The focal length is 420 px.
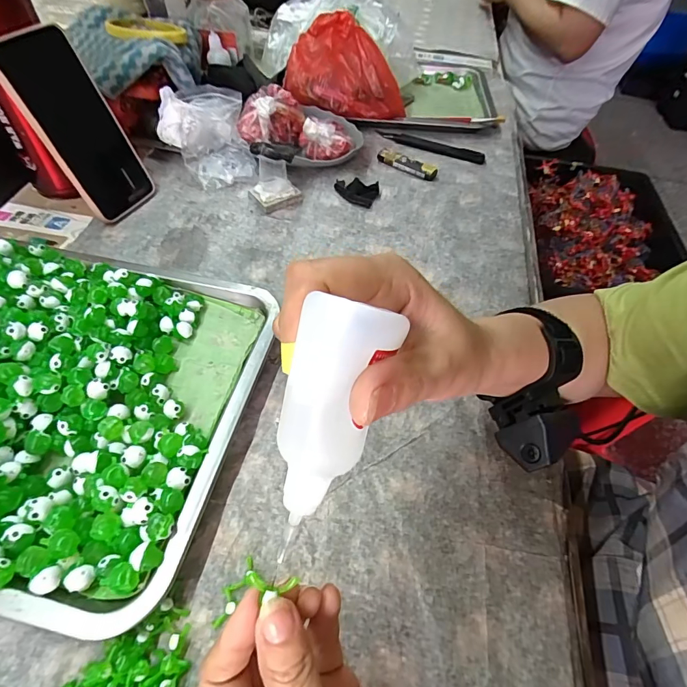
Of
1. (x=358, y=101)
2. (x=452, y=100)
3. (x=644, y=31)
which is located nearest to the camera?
(x=358, y=101)

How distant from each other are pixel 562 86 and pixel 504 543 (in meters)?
1.01

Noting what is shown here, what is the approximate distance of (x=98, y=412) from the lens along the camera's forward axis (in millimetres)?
294

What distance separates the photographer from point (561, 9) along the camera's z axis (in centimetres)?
78.2

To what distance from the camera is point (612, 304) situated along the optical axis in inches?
11.57

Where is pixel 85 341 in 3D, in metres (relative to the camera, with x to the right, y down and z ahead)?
(-0.200, -0.002, 0.322)

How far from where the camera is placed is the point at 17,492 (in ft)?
0.85

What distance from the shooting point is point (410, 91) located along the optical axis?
24.93 inches

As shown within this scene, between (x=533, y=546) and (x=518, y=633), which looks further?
(x=533, y=546)

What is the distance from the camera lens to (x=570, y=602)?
253 mm

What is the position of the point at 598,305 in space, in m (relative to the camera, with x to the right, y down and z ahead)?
(0.187, -0.028, 0.304)

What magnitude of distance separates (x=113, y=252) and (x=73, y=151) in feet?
0.66

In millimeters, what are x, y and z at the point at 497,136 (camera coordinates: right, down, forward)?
(216, -291, 584)

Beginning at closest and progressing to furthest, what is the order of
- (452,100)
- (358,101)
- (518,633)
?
1. (518,633)
2. (358,101)
3. (452,100)

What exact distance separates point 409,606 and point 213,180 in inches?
18.34

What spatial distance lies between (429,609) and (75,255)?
0.41 metres

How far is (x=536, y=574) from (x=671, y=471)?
10.5 centimetres

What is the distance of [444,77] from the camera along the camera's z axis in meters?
0.67

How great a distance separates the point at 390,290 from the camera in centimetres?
15.7

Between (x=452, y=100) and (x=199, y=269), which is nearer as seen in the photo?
(x=199, y=269)

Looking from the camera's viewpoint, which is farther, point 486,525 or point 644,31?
point 644,31

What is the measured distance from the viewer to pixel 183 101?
474 mm

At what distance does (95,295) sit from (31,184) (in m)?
0.24
